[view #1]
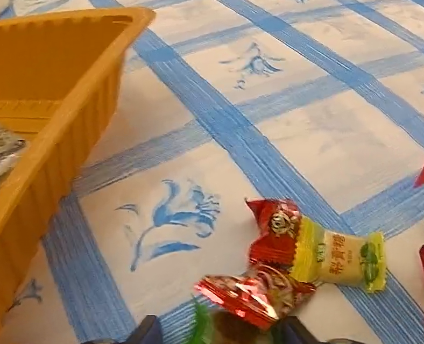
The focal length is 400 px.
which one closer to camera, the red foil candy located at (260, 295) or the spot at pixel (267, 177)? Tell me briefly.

That would be the red foil candy located at (260, 295).

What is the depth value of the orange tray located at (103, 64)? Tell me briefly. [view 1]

Roughly 8.0 in.

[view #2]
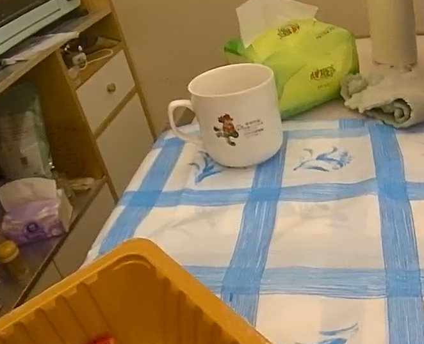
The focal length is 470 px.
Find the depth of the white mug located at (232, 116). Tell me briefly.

It's roughly 17.4 in from the lens.

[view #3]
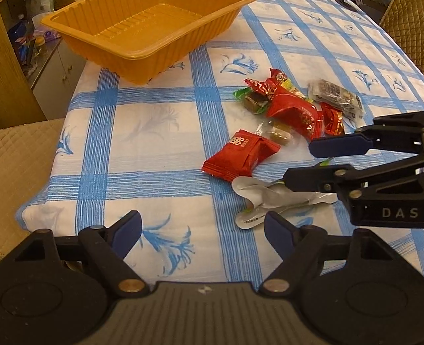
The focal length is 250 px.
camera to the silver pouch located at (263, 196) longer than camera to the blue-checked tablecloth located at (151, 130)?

no

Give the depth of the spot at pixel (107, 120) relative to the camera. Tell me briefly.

I'd estimate 9.7 in.

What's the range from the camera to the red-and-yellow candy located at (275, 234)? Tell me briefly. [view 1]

That's 7.2 in.

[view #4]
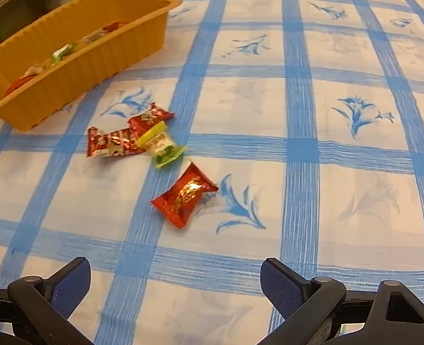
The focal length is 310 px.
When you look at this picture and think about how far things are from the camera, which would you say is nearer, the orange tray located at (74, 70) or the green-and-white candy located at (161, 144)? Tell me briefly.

The green-and-white candy is the nearer one.

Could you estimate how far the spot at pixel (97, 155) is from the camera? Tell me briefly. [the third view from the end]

The spot at pixel (97, 155) sits about 44.9 in away.

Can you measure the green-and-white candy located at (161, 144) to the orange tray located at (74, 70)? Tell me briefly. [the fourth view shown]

approx 5.9 in

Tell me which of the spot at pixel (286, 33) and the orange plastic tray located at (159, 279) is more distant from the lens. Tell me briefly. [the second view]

The spot at pixel (286, 33), I'd say.

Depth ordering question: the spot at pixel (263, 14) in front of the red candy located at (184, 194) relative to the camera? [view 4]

no

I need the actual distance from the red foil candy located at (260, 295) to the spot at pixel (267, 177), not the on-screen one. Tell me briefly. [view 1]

About 3.6 in.

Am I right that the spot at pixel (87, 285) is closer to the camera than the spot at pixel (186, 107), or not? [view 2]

yes

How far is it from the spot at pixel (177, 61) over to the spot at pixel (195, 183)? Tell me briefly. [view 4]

They're about 7.8 in apart.

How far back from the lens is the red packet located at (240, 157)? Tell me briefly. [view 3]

8.4 in.

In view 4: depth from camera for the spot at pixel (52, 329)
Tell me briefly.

About 2.3 in from the camera.

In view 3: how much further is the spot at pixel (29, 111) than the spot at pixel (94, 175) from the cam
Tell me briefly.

The spot at pixel (29, 111) is farther by 19.7 in.

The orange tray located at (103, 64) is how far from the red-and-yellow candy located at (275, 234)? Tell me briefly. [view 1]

I'd say 4.9 in.

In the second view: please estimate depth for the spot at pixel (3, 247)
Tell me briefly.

That's 33.8 in.

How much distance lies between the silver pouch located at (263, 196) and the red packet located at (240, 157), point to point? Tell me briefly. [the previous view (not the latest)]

~1.6 in

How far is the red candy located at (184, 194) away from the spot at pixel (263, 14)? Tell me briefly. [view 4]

Around 12.9 in, point to point.

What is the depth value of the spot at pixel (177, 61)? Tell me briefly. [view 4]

The depth is 14.7 in.

